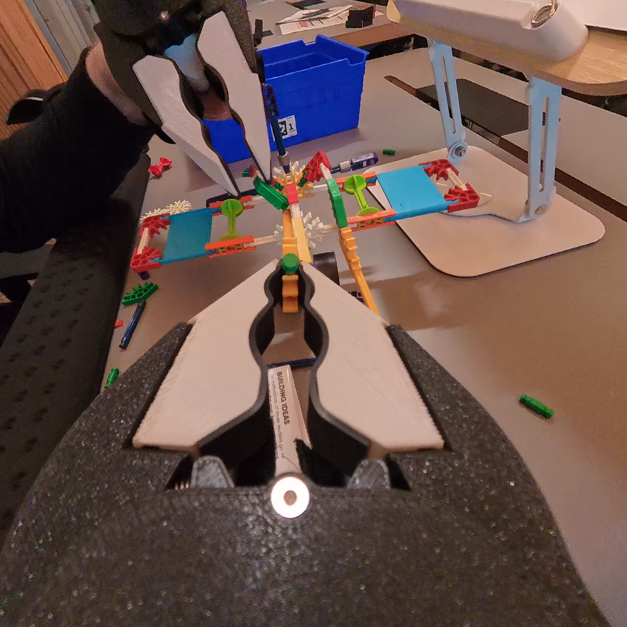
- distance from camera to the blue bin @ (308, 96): 45cm.
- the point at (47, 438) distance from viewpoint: 21cm.
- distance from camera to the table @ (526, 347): 24cm.
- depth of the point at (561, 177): 37cm.
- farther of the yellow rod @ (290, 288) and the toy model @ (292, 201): The toy model.
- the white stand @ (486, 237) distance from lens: 32cm.
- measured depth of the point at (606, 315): 25cm.
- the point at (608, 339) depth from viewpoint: 24cm.
